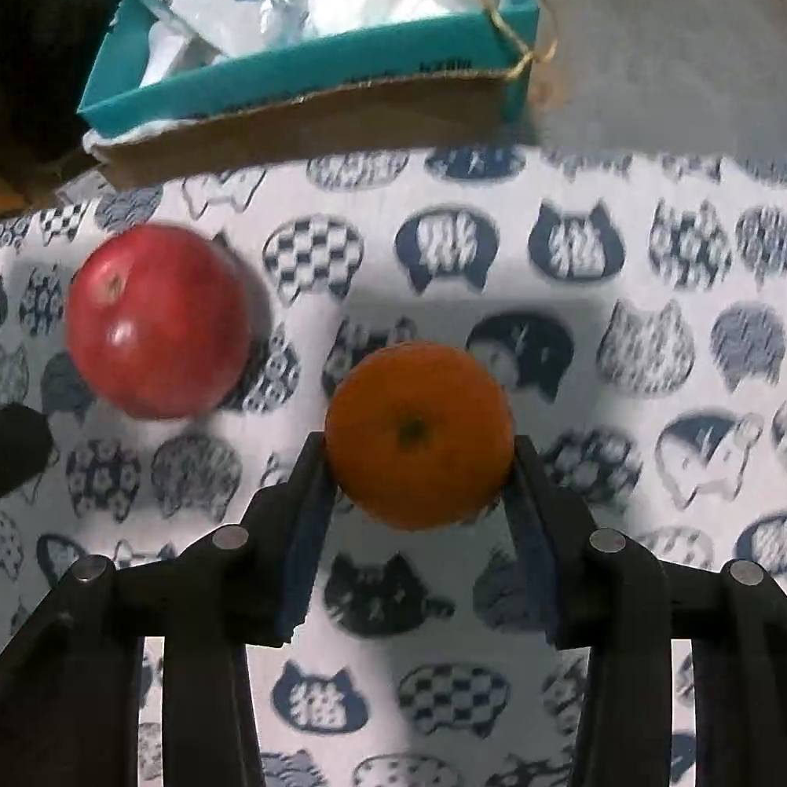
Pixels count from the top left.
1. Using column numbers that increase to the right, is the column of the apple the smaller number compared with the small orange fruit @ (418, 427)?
yes
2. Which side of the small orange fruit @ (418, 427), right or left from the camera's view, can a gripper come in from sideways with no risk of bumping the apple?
right
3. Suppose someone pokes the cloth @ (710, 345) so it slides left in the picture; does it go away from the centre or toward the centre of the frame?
toward the centre
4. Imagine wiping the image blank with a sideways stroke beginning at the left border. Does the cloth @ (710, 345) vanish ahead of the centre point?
no
